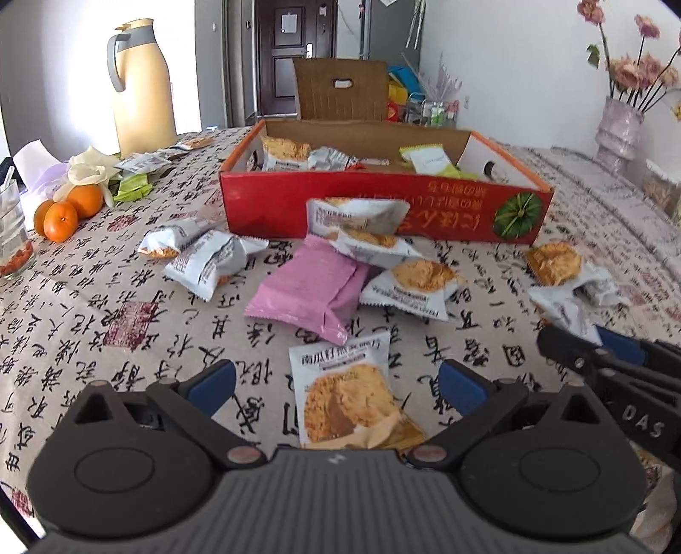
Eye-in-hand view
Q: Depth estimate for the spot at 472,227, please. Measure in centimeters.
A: 29.3
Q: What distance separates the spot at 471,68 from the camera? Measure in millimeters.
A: 1522
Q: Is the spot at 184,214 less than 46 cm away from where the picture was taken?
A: Yep
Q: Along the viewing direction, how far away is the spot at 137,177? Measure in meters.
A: 0.387
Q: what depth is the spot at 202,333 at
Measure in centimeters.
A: 20.5
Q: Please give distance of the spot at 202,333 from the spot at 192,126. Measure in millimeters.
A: 2844
